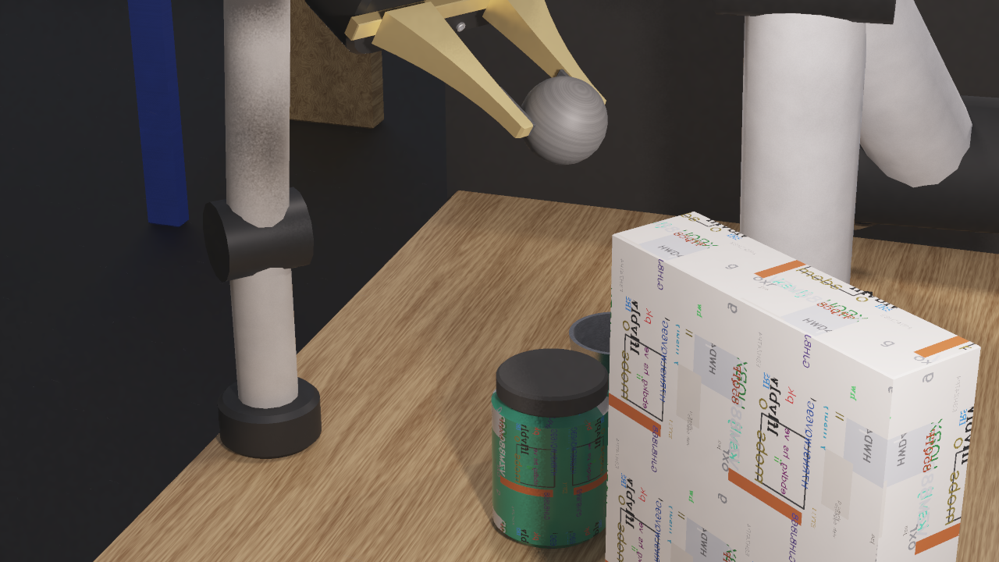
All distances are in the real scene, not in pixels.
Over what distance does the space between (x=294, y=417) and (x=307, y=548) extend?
0.127m

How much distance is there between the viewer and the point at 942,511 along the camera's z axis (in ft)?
2.700

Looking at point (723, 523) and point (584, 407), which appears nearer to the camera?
point (723, 523)

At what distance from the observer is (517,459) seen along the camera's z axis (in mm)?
1151

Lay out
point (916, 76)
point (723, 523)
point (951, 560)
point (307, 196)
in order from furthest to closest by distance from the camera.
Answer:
point (307, 196) > point (916, 76) > point (723, 523) > point (951, 560)

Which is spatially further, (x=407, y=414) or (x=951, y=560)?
(x=407, y=414)

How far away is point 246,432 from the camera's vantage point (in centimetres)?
127.7

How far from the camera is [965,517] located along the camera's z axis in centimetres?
120.9

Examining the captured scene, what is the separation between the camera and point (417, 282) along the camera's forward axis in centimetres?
156.8

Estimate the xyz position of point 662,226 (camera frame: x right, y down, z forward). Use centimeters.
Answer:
(8.4, -2.8, 92.5)

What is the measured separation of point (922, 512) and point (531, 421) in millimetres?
367

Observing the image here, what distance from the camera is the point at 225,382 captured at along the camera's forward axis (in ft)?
8.951

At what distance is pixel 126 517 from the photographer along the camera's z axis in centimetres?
237.4

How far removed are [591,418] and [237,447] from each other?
28.8 cm

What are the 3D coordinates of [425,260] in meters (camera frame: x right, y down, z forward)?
(-0.067, -0.019, 1.613)

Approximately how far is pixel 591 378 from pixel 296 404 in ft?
0.816

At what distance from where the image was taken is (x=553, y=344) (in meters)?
1.455

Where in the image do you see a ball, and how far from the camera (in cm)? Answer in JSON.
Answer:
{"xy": [565, 120], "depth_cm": 78.4}
